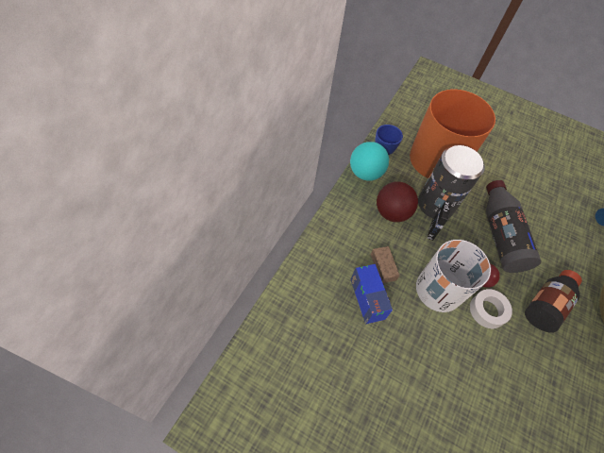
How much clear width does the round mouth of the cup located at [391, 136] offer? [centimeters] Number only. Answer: 4
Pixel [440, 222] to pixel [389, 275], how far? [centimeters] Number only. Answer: 12
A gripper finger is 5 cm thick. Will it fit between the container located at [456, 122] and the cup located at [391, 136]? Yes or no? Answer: no
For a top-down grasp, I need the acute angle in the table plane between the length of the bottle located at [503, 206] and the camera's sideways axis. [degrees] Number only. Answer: 88
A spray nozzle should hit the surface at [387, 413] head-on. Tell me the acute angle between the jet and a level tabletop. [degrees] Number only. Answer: 90
